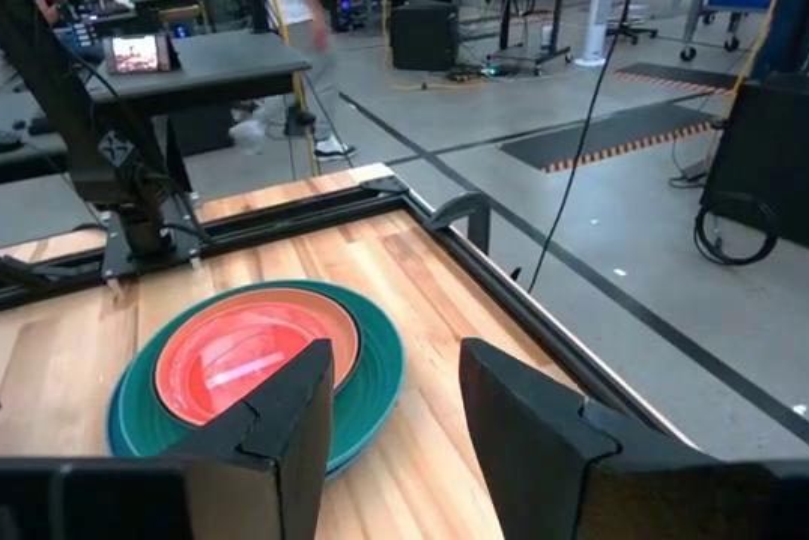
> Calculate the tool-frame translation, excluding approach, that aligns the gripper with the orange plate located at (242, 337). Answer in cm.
Move the gripper 12.7 cm to the left and 17.9 cm down.
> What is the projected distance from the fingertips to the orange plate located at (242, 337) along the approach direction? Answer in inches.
That'd be 13.3 in.
